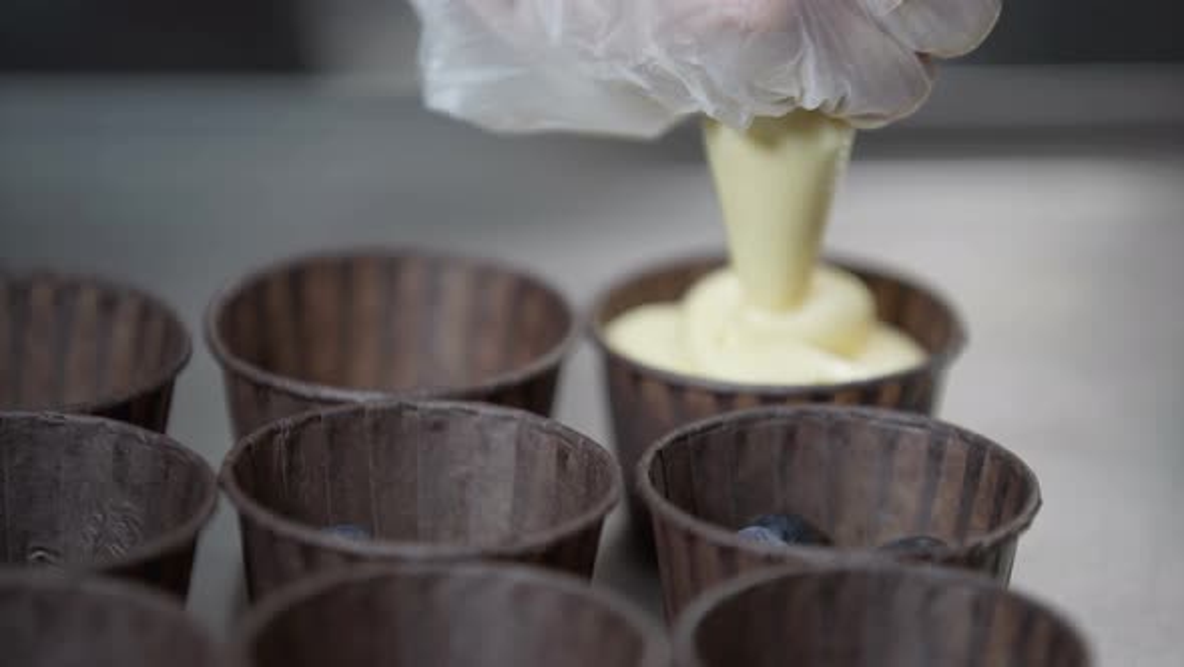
<question>I want to know how far the blueberry @ x=791, y=529 is from the paper cup filled with batter @ x=705, y=398. Report lengths in inches.</question>
<answer>1.8</answer>
<question>distance camera the blueberry @ x=791, y=529
Report lengths in inches.</question>
<answer>18.1</answer>
<question>Next, the distance between the brown fluted paper cup @ x=418, y=491 and the point at x=964, y=1. Report lengths in inches.</question>
<answer>5.0</answer>
<question>How far into the scene is the brown fluted paper cup @ x=418, y=491, counting from the camera, in inches?</question>
<answer>18.5</answer>
<question>Please tell me whether the point at x=384, y=209 or the paper cup filled with batter is farther from the camera.</question>
<answer>point at x=384, y=209</answer>
<question>From the viewpoint of this shot, is the point at x=964, y=1 under 8in away? Return a boolean.</question>
<answer>False</answer>
<question>Depth of the point at x=759, y=350 from the viewer, in inches?</question>
<answer>20.5</answer>
